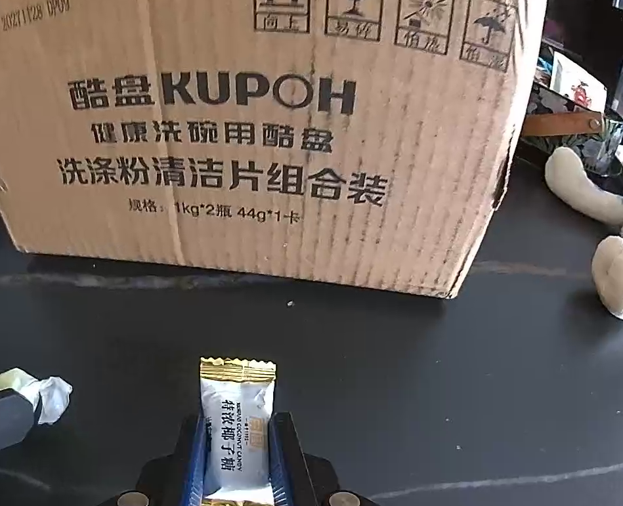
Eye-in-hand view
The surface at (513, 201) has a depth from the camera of 278 millimeters.
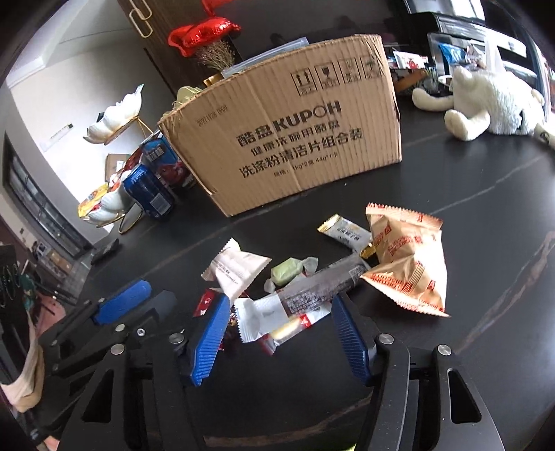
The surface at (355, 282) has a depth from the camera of 146 millimeters.
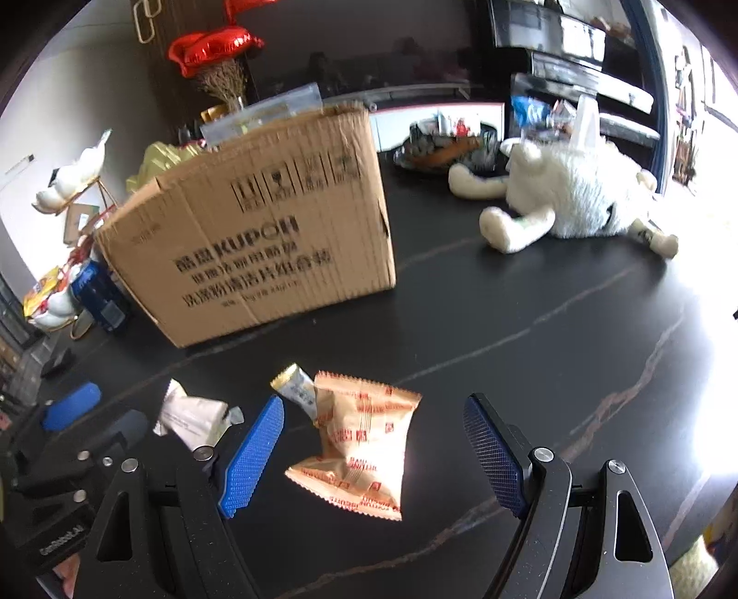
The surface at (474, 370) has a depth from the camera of 195 millimeters.
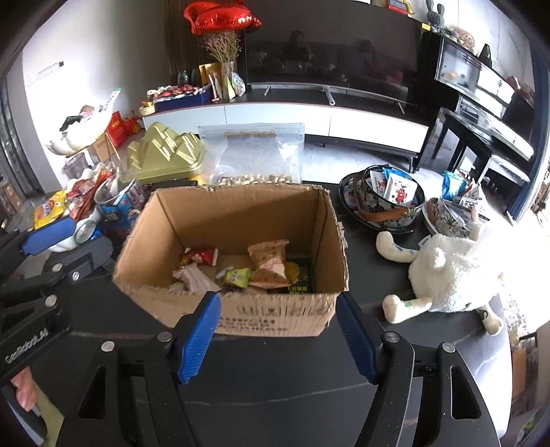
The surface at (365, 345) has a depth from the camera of 74 millimeters.
